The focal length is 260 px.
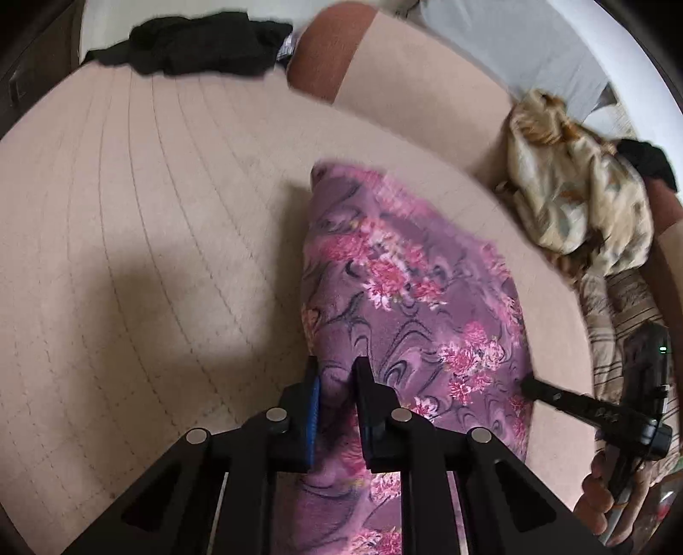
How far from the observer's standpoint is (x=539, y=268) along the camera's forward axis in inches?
15.54

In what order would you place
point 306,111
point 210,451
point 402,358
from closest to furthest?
1. point 210,451
2. point 402,358
3. point 306,111

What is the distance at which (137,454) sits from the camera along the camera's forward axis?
0.092m

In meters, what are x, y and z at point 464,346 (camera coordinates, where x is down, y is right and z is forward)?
(0.039, 0.089, 0.166)

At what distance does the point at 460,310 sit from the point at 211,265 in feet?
0.589

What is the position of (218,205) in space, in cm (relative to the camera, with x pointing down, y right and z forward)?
(-6.9, -9.5, 18.8)

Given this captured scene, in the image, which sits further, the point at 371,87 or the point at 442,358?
the point at 371,87

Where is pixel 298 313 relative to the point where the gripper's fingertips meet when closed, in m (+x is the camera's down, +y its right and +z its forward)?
(-0.020, -0.025, 0.044)

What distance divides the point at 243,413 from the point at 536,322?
39.6cm

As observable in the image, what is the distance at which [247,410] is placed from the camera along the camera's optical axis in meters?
0.133

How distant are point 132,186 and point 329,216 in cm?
17.3

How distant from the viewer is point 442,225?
0.220 meters

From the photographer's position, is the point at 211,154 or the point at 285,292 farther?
the point at 211,154

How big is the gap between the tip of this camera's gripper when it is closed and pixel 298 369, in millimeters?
38

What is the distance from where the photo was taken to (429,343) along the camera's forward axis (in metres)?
0.148

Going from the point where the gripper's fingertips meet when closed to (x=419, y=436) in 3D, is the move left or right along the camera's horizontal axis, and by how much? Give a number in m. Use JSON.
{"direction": "right", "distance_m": 0.024}

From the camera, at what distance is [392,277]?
153 mm

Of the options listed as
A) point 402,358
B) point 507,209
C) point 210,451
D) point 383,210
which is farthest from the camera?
point 507,209

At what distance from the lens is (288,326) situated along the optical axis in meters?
0.167

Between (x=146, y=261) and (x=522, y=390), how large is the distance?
12.59 inches

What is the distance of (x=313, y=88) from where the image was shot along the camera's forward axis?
36.5 cm

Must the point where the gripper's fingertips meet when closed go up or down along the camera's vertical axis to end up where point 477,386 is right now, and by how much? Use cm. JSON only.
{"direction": "down", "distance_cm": 3.3}

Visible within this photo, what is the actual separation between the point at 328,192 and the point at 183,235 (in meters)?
0.108

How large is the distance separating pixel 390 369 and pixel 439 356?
0.143 ft

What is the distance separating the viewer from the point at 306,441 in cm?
6.8

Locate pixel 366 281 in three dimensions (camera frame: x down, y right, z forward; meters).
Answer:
(-0.005, 0.016, 0.139)

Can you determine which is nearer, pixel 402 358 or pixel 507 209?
pixel 402 358
